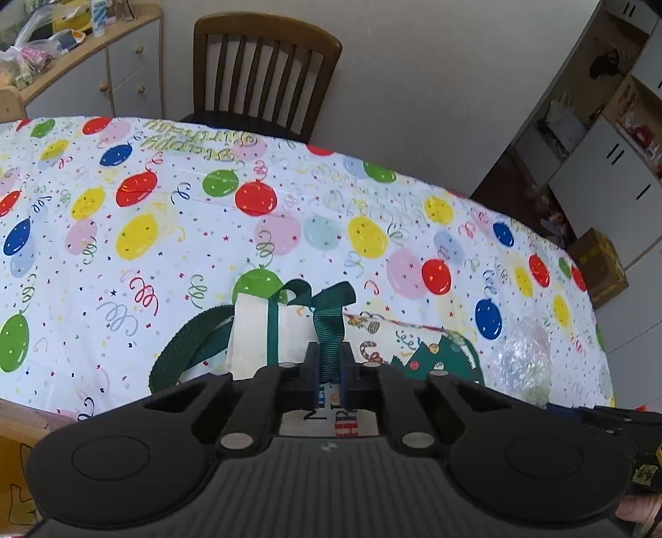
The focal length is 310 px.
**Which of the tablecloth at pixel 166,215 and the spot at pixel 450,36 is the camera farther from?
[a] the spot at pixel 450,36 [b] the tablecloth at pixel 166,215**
[a]

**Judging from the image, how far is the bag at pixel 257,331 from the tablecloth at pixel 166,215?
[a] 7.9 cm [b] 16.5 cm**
[b]

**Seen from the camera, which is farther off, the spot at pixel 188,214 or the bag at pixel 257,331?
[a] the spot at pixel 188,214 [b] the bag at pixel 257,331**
[a]

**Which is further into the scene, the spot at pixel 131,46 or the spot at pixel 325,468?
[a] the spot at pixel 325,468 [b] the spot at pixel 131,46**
[b]

